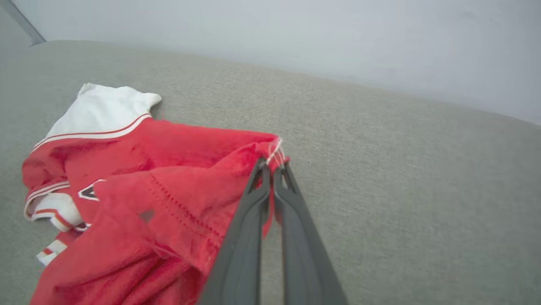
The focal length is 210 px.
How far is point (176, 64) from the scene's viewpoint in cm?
36.0

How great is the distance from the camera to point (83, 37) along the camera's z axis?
633 millimetres

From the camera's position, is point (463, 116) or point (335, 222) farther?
point (463, 116)

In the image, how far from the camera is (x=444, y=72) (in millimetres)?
396

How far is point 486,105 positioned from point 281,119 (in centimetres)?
47.2

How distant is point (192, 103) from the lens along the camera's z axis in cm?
28.7

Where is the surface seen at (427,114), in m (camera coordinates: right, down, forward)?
(0.221, -0.050, 0.282)

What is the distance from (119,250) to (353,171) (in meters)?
0.21

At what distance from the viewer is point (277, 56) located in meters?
0.49

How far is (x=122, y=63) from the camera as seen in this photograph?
363 mm

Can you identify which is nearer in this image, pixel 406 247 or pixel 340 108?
pixel 406 247

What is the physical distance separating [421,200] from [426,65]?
333mm

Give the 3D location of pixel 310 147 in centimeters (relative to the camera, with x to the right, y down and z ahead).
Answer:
(4.8, -0.3, 24.0)

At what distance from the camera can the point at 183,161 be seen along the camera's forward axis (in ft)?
0.67

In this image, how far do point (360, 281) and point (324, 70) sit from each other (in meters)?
0.43

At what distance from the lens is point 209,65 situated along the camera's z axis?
35.8cm

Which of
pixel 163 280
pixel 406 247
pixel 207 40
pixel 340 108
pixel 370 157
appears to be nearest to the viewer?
pixel 163 280

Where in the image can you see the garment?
[168, 191]
